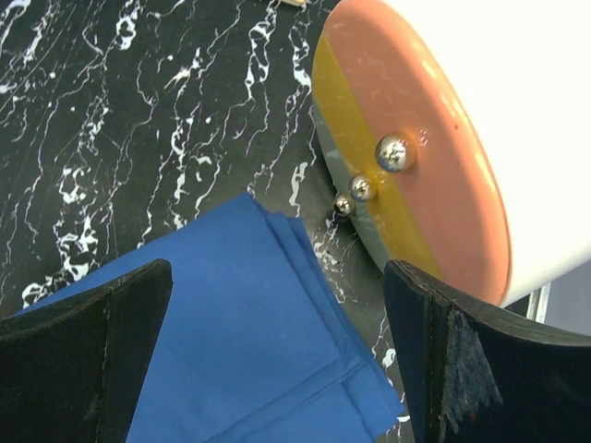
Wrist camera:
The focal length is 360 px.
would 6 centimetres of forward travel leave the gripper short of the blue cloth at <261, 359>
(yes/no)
No
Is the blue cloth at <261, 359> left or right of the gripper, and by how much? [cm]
Left by 2.1 centimetres
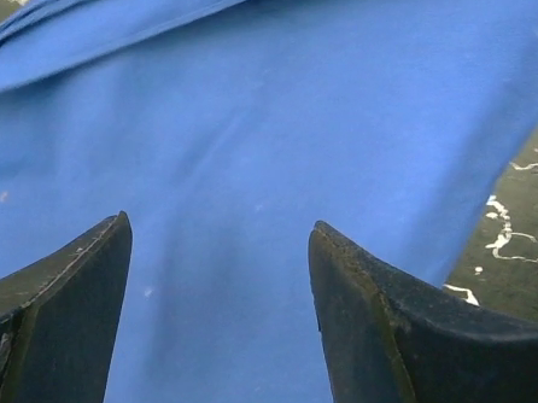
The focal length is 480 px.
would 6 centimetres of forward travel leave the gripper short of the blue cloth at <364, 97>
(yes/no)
Yes
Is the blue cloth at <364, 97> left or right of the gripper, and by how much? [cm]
Right by 7.4 centimetres
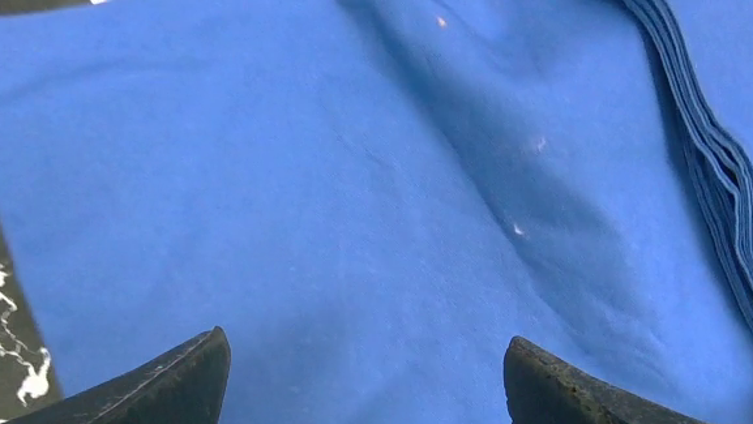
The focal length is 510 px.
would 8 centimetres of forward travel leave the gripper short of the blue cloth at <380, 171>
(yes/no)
Yes
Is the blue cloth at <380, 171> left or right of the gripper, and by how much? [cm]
Right by 0.6 centimetres
